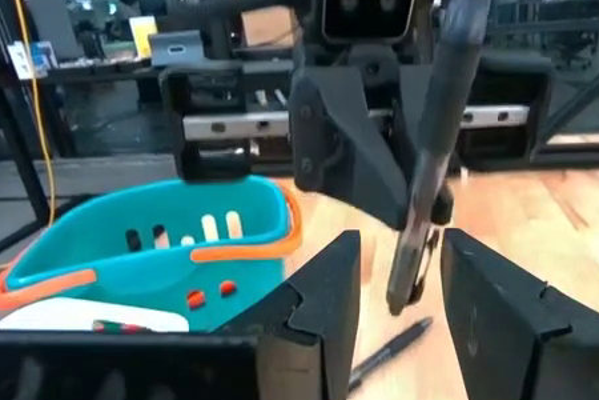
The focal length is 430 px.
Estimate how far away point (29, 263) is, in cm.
34.7
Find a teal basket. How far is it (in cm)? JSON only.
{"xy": [141, 238], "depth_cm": 45.2}
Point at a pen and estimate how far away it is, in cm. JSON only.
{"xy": [399, 343], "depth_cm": 35.5}
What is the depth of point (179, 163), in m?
0.193
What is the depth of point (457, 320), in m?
0.091
